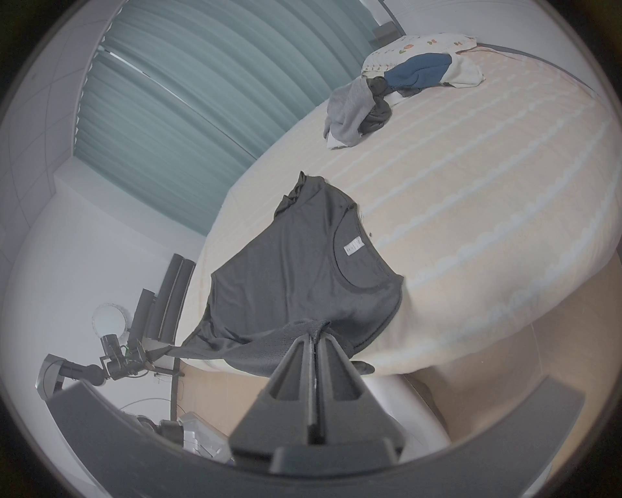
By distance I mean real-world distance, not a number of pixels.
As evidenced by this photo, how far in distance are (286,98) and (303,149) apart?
1.011 m

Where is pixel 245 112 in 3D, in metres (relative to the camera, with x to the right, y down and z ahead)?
(-0.596, -1.244, 1.207)

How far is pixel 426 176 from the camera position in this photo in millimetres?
230

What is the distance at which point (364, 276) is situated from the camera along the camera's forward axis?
22.7 centimetres

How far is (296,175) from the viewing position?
0.563 meters

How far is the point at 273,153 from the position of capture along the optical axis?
104.2 centimetres

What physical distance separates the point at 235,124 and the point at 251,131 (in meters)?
0.172

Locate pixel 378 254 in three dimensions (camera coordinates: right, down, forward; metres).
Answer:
(0.098, 0.007, 0.234)

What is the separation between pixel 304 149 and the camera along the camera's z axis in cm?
65.4

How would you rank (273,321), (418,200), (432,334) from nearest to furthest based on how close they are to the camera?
(432,334) → (418,200) → (273,321)

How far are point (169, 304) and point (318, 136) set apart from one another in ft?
7.828

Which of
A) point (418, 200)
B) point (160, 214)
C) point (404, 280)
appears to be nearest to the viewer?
point (404, 280)

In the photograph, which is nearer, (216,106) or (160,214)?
(216,106)

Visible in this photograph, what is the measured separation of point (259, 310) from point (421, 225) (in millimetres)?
339

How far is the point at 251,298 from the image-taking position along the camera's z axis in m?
0.387

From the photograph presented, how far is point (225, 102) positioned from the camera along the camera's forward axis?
1116 mm

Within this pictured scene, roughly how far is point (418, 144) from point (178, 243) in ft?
9.275

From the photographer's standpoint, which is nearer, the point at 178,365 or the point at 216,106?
the point at 216,106

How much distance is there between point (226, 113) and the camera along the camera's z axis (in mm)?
1190

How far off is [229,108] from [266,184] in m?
1.184

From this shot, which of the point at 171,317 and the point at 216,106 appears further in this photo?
the point at 171,317

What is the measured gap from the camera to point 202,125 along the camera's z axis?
124.4 centimetres

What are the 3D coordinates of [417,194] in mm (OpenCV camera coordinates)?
(167, -86, 231)
